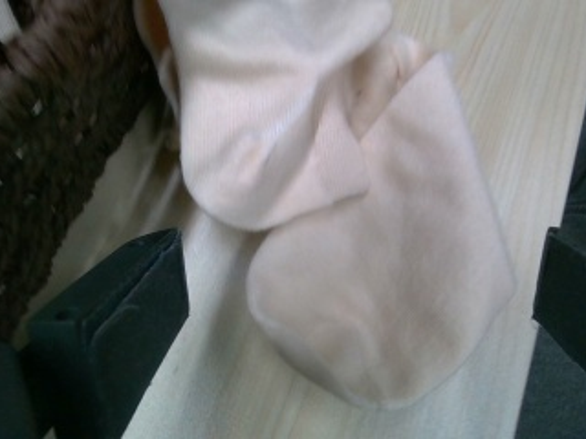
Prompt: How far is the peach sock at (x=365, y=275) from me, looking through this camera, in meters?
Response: 0.147m.

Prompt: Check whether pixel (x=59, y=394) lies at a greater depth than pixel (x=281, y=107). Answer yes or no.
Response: No.

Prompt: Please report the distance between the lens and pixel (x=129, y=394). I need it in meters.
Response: 0.070m.

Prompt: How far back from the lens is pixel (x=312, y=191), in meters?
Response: 0.136m.

